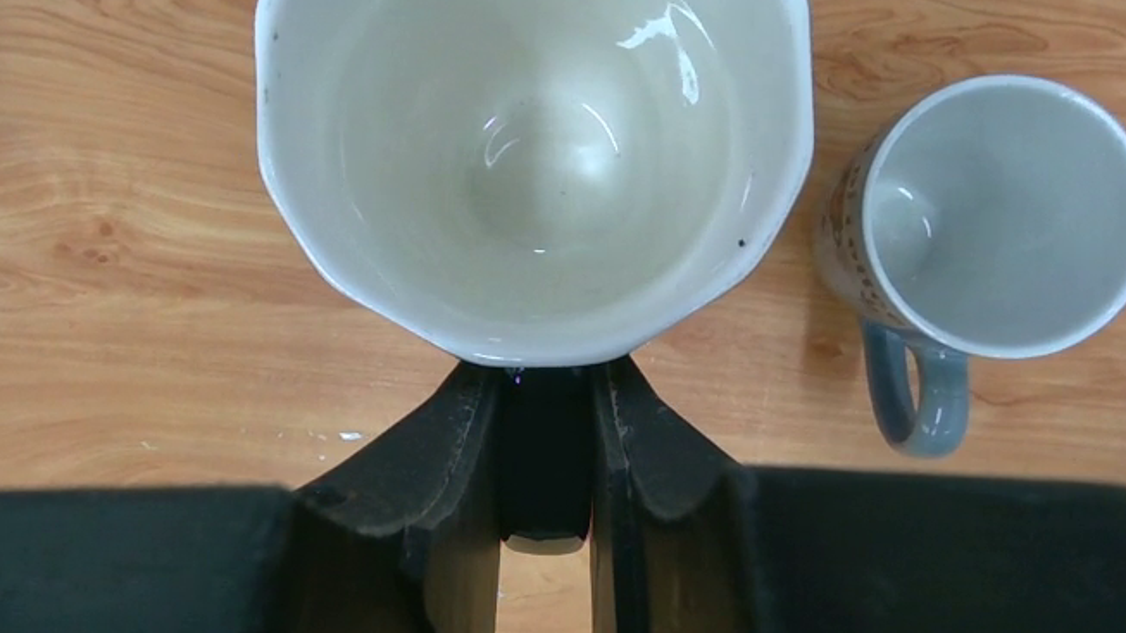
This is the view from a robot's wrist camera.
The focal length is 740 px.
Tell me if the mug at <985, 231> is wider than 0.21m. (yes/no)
No.
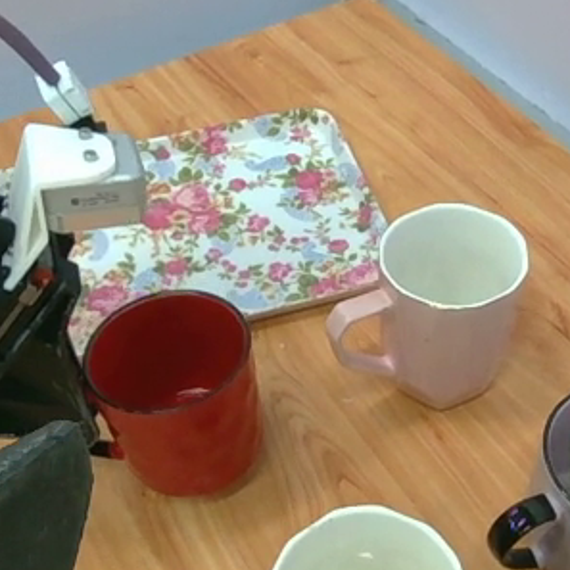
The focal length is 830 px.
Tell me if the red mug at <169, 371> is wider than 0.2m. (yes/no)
No.
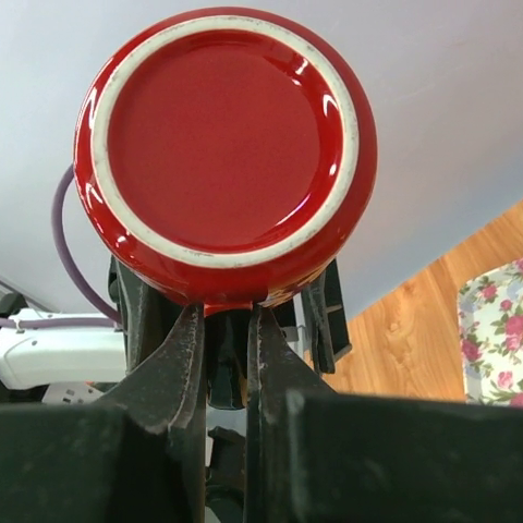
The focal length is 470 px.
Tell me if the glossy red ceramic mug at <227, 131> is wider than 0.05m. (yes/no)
Yes.
